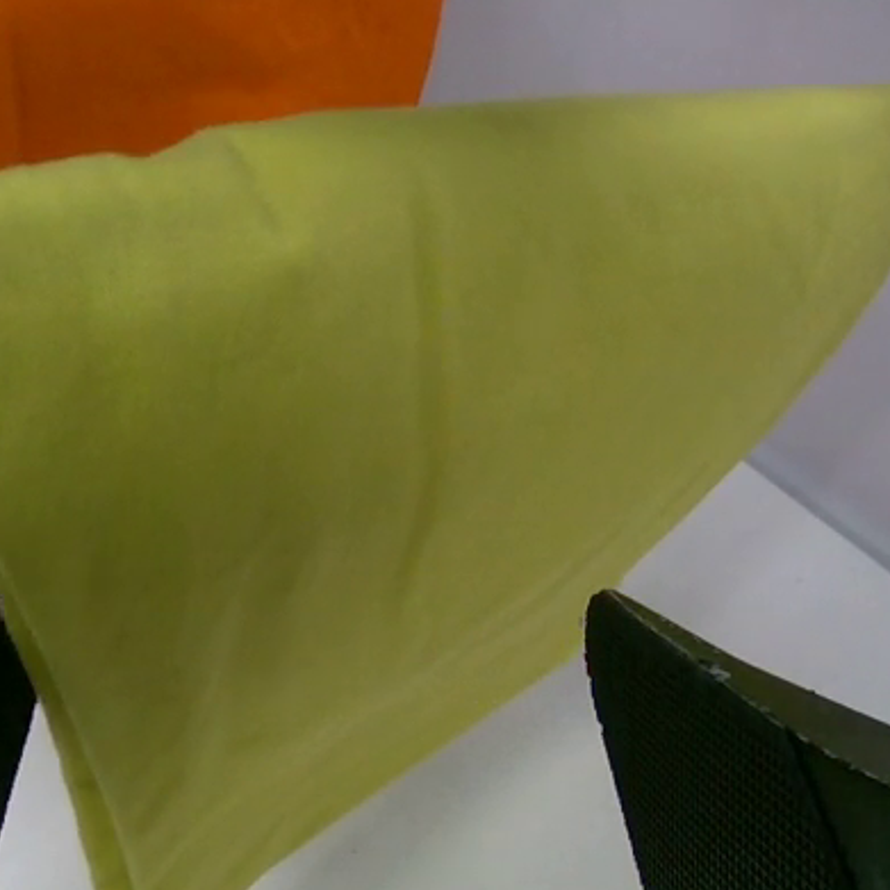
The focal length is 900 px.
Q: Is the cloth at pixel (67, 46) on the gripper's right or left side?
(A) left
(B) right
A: (A)
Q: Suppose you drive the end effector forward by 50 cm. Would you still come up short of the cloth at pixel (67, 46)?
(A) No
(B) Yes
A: (A)
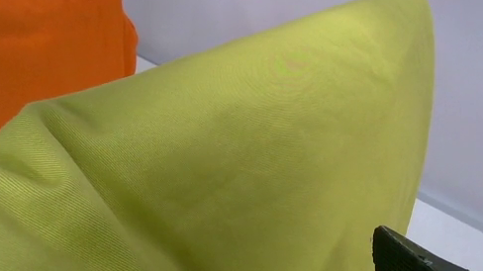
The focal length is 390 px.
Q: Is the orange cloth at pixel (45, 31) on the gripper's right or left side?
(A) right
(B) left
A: (B)
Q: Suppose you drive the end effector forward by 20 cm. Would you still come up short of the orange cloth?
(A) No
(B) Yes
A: (B)
